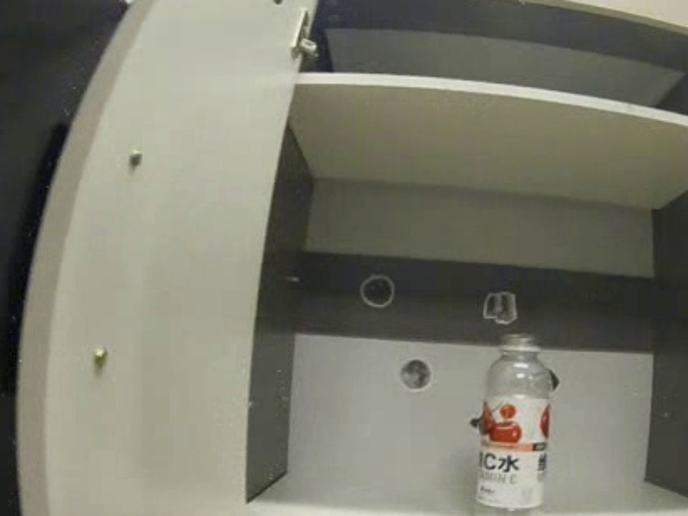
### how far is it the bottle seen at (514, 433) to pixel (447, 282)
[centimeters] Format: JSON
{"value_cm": 29}

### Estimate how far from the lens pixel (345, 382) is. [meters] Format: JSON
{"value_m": 0.65}

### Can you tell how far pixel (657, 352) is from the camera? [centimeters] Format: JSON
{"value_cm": 60}

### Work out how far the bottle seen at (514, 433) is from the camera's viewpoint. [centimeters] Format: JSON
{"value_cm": 41}

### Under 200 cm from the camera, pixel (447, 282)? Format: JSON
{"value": true}

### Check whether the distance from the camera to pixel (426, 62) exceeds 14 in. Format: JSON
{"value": true}

